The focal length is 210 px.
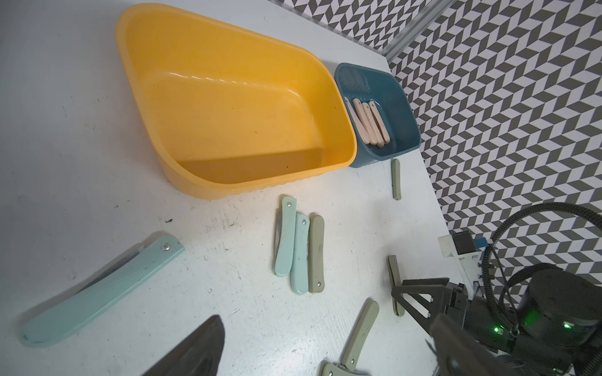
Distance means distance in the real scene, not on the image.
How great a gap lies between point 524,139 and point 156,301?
2.532 ft

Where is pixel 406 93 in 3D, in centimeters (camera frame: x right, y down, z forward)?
(30.5, -32.2, 69.5)

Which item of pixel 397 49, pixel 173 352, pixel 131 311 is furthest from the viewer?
pixel 397 49

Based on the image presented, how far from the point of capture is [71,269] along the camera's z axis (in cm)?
16.0

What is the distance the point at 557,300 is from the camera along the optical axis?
8.46 inches

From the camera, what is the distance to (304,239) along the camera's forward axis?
29.4cm

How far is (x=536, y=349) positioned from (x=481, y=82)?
578 mm

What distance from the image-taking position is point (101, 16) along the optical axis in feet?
0.704

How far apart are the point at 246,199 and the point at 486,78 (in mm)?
668

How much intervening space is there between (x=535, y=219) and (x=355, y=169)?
512 millimetres

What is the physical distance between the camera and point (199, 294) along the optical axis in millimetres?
205

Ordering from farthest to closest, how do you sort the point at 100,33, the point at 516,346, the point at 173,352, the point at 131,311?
the point at 516,346 → the point at 100,33 → the point at 131,311 → the point at 173,352

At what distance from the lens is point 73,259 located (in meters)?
0.161

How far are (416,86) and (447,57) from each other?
99 millimetres

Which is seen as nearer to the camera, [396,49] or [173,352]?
[173,352]

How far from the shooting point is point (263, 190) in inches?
10.89

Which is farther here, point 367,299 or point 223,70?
point 367,299

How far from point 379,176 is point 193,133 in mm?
359

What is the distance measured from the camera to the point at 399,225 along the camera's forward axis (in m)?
0.461

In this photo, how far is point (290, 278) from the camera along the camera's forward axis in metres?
0.268

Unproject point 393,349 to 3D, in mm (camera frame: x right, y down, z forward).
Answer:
(132, 236, 350)

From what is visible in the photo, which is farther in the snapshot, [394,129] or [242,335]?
[394,129]

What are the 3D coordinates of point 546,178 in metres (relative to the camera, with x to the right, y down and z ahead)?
(0.563, -0.045, 0.510)
